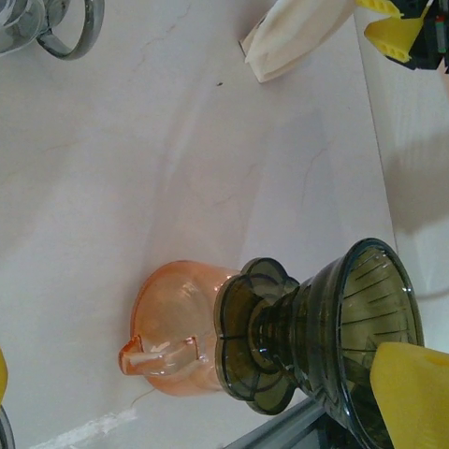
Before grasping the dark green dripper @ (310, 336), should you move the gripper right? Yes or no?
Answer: Yes.
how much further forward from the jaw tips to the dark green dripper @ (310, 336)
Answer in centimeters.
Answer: Roughly 6.3 centimeters.
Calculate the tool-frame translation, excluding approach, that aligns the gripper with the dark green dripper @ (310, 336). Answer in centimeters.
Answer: 5.8 centimeters right, 5.0 centimeters down.
